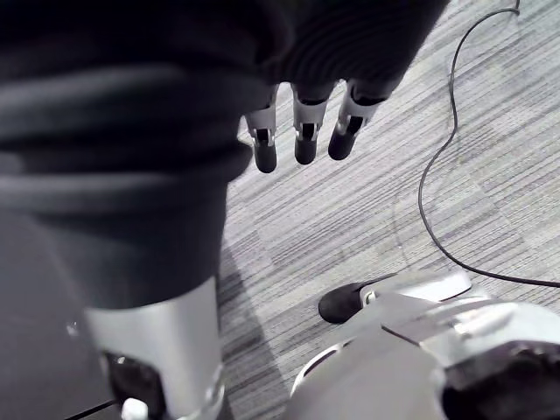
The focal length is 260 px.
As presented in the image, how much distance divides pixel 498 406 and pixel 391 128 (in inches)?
25.42

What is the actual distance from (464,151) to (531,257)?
0.239 m

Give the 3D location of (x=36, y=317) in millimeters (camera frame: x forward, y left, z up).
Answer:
(260, 234, -97)

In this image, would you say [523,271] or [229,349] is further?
[229,349]

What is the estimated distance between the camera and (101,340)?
0.212ft

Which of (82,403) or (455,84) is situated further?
(455,84)

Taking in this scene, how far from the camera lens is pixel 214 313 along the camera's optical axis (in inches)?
3.10

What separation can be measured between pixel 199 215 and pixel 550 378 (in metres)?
0.130

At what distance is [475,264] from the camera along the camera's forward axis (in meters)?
0.512

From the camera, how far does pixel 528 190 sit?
0.505m

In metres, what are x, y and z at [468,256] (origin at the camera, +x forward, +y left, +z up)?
(0.520, -0.385, -0.074)

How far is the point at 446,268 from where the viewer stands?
1.738ft

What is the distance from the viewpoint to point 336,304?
0.574 m

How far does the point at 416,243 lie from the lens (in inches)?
22.03

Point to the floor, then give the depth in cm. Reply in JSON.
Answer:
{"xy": [394, 220], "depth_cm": 58.7}

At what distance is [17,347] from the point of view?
23.2 cm

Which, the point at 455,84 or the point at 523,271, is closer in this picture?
the point at 523,271

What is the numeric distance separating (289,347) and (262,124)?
598 mm
